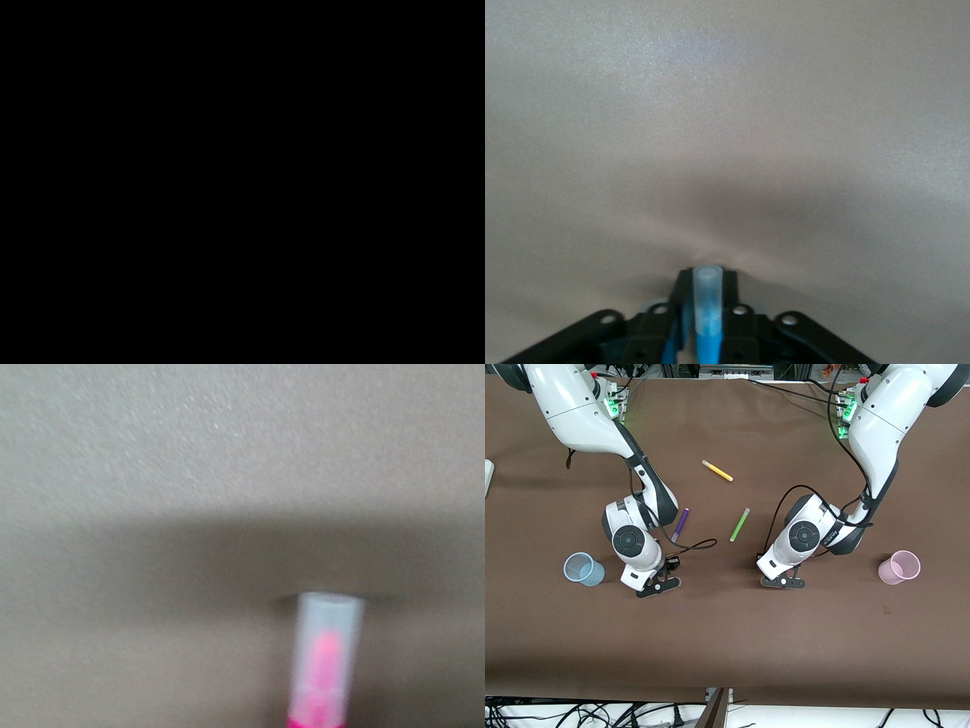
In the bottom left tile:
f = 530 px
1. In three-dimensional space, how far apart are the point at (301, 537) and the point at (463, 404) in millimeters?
57 mm
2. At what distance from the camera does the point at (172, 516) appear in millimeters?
147 mm
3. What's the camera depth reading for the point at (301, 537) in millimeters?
145 mm
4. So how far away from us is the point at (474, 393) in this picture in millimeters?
137 mm
